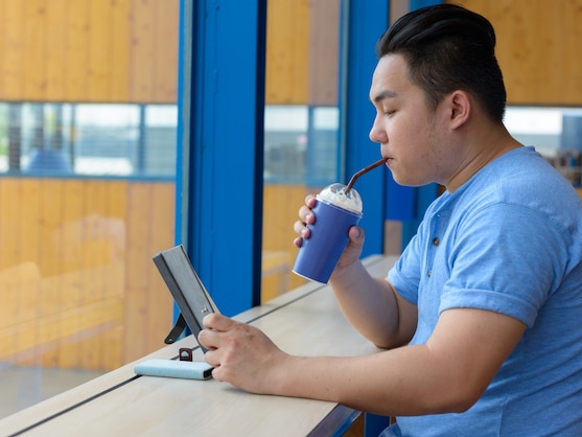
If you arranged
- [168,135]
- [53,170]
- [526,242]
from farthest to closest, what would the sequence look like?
[168,135]
[53,170]
[526,242]

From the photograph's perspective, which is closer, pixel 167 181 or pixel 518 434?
pixel 518 434

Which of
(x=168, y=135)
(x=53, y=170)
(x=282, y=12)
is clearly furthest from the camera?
(x=282, y=12)

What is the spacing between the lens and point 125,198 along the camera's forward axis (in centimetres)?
171

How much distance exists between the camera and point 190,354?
5.08 ft

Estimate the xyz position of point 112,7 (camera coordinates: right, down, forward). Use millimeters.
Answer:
(-328, -387, 1619)

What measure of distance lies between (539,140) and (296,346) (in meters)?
4.48

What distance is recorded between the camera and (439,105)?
1424 mm

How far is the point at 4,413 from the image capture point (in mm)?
1337

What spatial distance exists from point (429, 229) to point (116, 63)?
653 millimetres

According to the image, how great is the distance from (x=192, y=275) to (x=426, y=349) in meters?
0.44

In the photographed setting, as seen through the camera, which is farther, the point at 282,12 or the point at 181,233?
the point at 282,12

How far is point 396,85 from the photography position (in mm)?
1458

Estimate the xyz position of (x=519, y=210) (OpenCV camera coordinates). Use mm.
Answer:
(326, -11, 1252)

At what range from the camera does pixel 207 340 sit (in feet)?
4.50

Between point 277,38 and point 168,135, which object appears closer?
point 168,135

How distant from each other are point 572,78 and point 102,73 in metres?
4.69

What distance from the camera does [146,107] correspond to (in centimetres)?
185

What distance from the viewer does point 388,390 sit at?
1235 millimetres

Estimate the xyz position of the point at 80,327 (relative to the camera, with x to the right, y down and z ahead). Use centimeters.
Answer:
(-37, 19, 156)

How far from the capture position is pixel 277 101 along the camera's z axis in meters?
2.86

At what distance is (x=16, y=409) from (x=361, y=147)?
2.58 m

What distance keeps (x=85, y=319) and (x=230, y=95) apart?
0.75 meters
